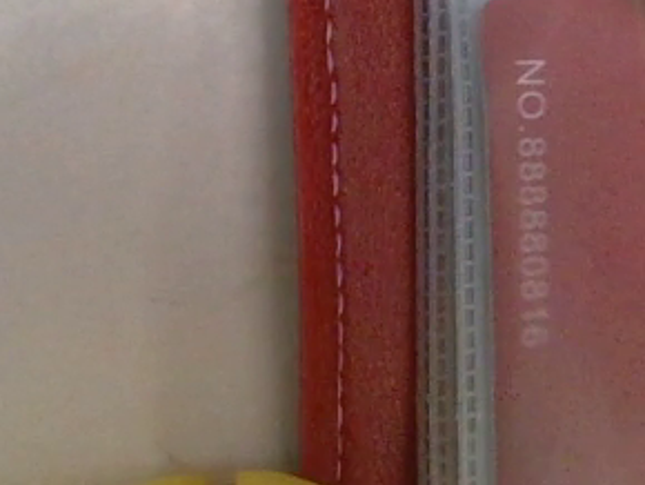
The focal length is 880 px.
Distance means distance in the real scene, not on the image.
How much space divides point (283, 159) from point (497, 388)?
0.03 metres

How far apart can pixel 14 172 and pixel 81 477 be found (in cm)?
3.2

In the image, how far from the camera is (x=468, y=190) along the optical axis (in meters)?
0.09

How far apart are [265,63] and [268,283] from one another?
2.3 cm

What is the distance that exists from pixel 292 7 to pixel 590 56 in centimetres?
2.9

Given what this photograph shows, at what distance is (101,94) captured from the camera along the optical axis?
0.275 ft

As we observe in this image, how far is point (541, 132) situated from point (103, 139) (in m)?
0.04

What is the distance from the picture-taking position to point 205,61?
0.282 ft

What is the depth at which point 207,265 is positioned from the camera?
8.9 centimetres

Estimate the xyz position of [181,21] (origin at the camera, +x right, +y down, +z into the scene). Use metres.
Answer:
(-0.014, -0.022, 0.085)

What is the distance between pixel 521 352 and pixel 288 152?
3.0 centimetres

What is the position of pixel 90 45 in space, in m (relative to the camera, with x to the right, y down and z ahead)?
(-0.023, -0.019, 0.083)

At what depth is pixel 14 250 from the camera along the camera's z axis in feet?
0.27

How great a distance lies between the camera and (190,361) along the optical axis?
90 millimetres

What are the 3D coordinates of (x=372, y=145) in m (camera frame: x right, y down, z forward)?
(0.005, -0.010, 0.087)

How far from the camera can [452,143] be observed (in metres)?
0.09

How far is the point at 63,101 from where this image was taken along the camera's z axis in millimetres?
83

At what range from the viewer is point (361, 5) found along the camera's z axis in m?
0.09
